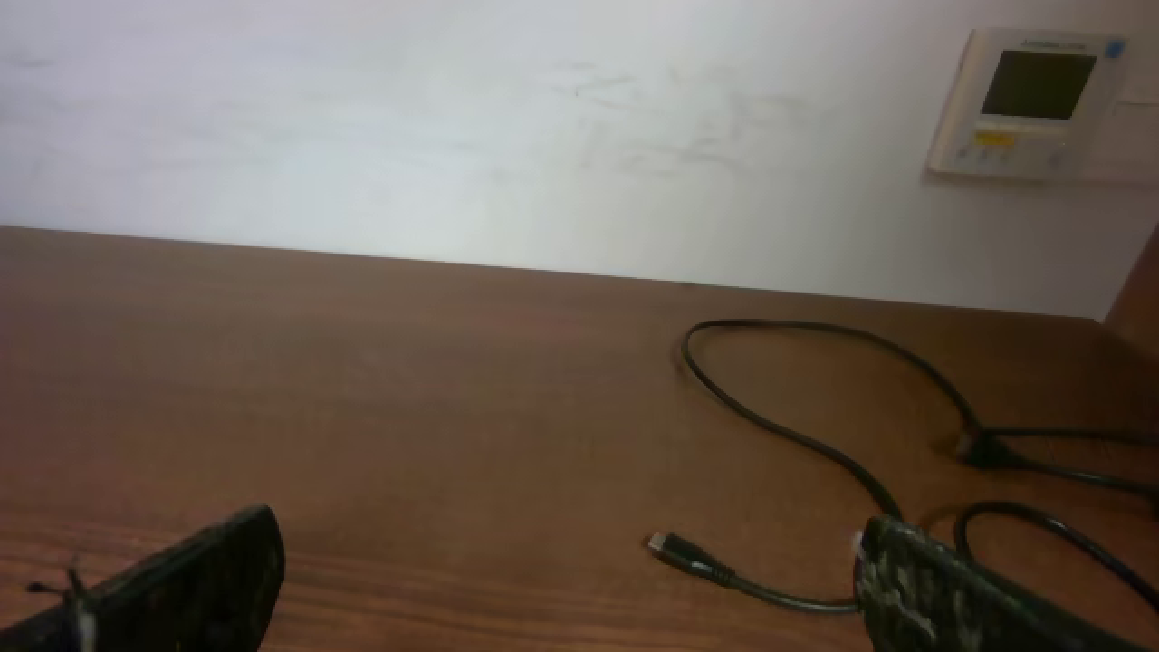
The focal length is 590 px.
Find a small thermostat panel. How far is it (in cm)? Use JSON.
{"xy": [1025, 100], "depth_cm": 52.7}
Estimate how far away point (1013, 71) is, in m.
0.517
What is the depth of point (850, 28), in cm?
51.9
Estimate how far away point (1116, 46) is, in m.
0.506
